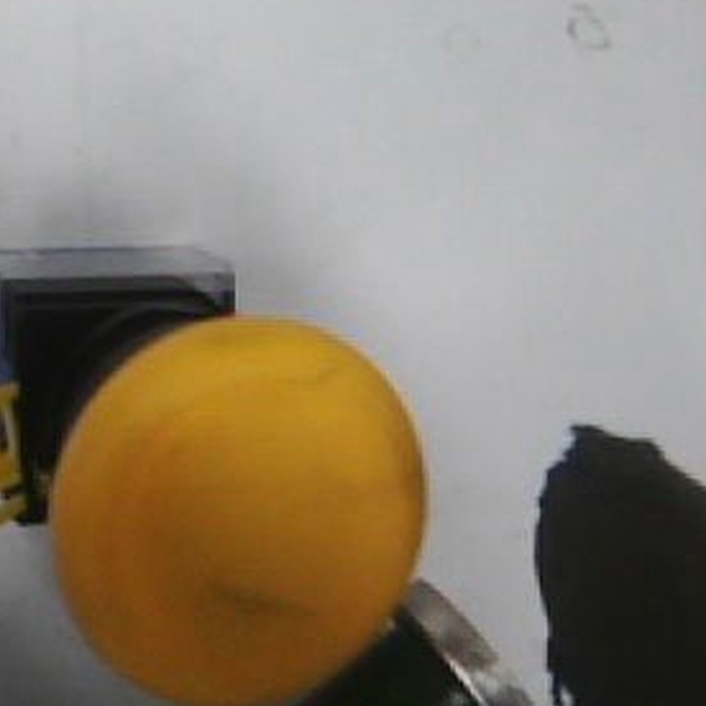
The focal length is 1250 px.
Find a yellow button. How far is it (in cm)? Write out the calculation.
Pixel: (236, 487)
Edge pixels: (237, 318), (237, 704)
Span in pixels = 704 − 318 = 386 px
Actual span ≈ 3.8 cm
Distance = focal length × actual span / span in pixels = 1250 × 3.8 / 386 = 12.3 cm
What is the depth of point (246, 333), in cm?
12.1
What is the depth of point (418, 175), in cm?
20.5
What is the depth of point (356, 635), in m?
0.126
